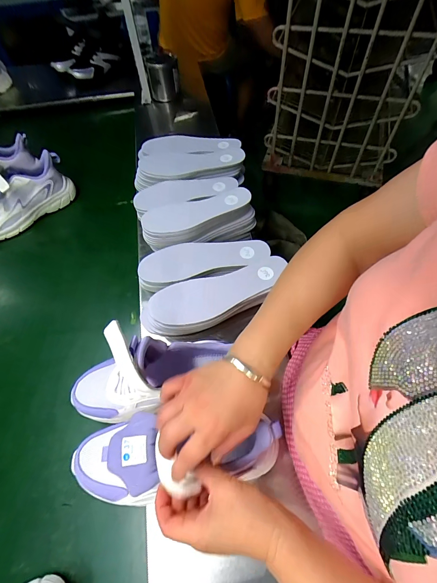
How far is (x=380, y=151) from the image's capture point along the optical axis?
1.481 m

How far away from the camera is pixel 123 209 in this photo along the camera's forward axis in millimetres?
708

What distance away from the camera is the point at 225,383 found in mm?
269

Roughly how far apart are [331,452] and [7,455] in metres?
0.471

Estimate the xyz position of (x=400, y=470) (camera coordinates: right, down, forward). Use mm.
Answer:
(98, 96, 154)

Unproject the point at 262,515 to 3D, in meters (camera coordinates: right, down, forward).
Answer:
(0.038, 0.189, 0.242)

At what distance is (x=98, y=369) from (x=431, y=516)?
393 millimetres

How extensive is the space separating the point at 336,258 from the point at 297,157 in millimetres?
1597

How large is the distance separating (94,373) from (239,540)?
28.0 cm

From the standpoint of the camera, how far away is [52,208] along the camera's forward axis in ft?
2.287

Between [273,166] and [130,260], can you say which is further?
[273,166]

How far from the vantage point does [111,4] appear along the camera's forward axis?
1.769 m

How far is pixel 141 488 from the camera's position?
0.989 feet

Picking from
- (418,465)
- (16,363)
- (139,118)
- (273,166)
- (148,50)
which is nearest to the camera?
(418,465)

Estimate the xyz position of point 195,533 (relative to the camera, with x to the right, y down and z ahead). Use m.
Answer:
(-0.020, 0.210, 0.249)

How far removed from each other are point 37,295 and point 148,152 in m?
0.417

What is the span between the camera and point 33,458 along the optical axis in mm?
427

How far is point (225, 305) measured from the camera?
448 millimetres

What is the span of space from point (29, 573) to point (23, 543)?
3.4 cm

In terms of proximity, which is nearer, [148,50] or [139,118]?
[148,50]

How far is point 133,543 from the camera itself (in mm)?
375

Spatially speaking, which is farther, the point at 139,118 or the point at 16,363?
the point at 139,118

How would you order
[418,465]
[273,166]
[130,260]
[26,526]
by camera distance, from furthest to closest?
[273,166] > [130,260] > [26,526] > [418,465]
